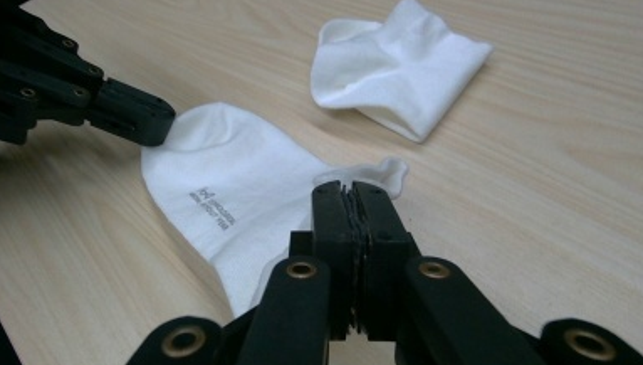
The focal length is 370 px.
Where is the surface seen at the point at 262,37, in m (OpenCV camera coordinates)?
(-0.045, -0.110, 0.278)

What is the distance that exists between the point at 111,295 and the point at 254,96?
142 mm

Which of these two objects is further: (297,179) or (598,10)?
(598,10)

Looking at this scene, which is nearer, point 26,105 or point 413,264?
point 413,264

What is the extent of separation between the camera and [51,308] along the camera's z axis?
0.567ft

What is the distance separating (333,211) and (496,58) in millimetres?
198

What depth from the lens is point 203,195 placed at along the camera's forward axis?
0.628 feet

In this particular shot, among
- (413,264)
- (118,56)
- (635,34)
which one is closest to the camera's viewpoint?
(413,264)

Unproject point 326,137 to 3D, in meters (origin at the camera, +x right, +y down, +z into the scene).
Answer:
(0.003, -0.026, 0.212)

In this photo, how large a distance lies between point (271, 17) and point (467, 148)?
191 mm

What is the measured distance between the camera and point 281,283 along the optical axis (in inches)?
2.57

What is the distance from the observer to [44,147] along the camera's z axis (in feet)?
0.794

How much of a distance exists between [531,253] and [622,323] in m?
0.038

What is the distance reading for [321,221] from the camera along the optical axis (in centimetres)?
8.2

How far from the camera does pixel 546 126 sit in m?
0.196

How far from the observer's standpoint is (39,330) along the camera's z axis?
0.167 meters

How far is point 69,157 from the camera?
233 mm

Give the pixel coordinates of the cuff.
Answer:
(383, 167)
